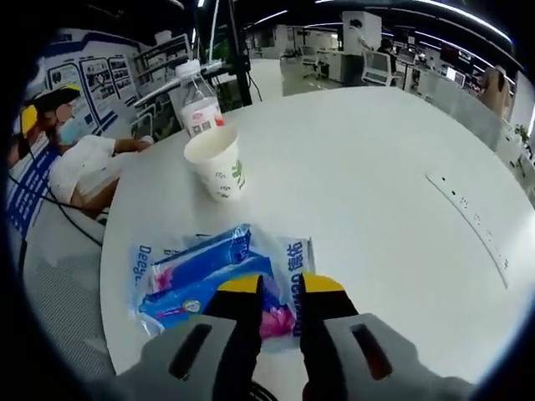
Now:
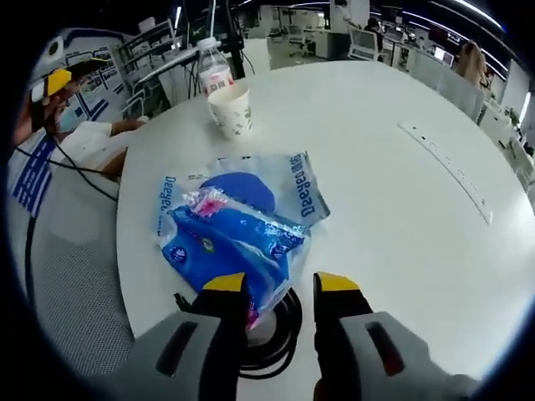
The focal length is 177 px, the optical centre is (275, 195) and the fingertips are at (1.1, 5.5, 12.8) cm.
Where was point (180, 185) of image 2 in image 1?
[154, 259]
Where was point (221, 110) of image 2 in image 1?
[202, 168]
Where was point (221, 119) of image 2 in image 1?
[203, 179]
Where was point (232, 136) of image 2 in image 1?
[219, 198]
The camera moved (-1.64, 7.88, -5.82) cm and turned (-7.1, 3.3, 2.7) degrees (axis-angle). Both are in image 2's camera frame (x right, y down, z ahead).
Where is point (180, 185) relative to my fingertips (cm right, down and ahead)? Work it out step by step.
Same point in image 1: (154, 259)
Lens distortion: too large to triangulate
Estimated depth ≈ 22.5 cm
Right of the camera ≈ -13.5 cm
Down from the camera ≈ -1.5 cm
From the fingertips = (right, down, depth) − fingertips = (-13.5, -1.5, 22.5) − (1.1, 5.5, 12.8) = (-14.6, -7.0, 9.7) cm
Between the fingers? no
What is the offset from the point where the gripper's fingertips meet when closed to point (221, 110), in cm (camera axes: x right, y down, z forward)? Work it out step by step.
Same point in image 1: (202, 168)
Lens distortion: too large to triangulate
Estimated depth ≈ 22.5 cm
Right of the camera ≈ -7.6 cm
Down from the camera ≈ -12.2 cm
From the fingertips = (right, down, depth) − fingertips = (-7.6, -12.2, 22.5) − (1.1, 5.5, 12.8) = (-8.7, -17.7, 9.7) cm
Between the fingers? no
